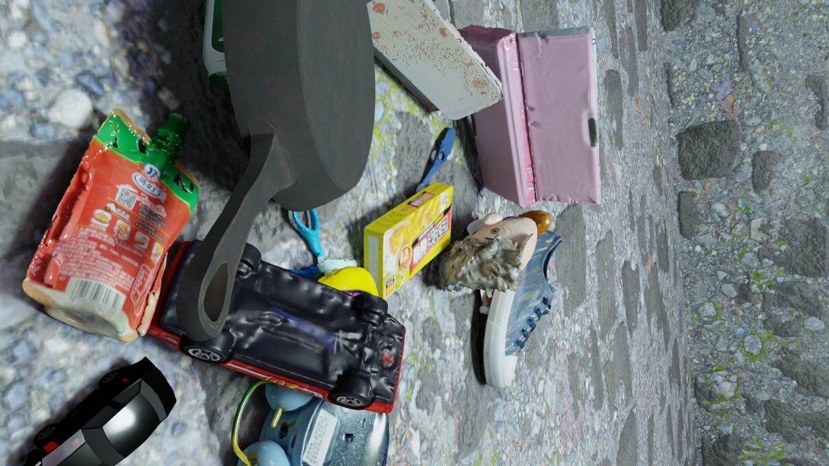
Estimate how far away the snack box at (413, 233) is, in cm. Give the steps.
Edge pixels: (363, 265), (452, 189)
True size ≈ 12.5 cm
Size in pixels = √((452 − 363)² + (265 − 189)²) = 117 px
Focal length ≈ 590 px
Depth = focal length × true size ÷ size in pixels = 590 × 12.5 ÷ 117 = 63.0 cm
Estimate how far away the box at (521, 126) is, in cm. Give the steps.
Edge pixels: (527, 32), (527, 207)
True size ≈ 21.4 cm
Size in pixels = 207 − 32 = 175 px
Depth = focal length × true size ÷ size in pixels = 590 × 21.4 ÷ 175 = 72.1 cm
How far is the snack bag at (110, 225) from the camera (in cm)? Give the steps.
Edge pixels: (178, 113), (91, 333)
True size ≈ 14.8 cm
Size in pixels = √((178 − 91)² + (333 − 113)²) = 237 px
Depth = focal length × true size ÷ size in pixels = 590 × 14.8 ÷ 237 = 36.8 cm
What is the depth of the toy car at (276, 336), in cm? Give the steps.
Edge pixels: (162, 282), (401, 360)
True size ≈ 18.3 cm
Size in pixels = √((401 − 162)² + (360 − 282)²) = 251 px
Depth = focal length × true size ÷ size in pixels = 590 × 18.3 ÷ 251 = 43.0 cm
